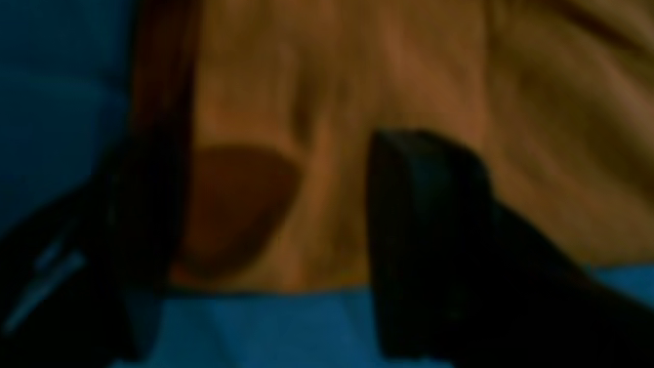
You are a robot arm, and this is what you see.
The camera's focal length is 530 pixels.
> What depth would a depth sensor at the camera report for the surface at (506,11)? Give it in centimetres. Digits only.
17.3
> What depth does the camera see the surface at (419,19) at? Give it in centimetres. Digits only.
15.5
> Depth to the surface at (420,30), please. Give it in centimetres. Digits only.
15.5
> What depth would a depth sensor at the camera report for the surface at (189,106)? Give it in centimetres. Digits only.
12.3
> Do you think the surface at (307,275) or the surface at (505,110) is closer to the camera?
surface at (307,275)
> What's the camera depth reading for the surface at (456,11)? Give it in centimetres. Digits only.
16.4
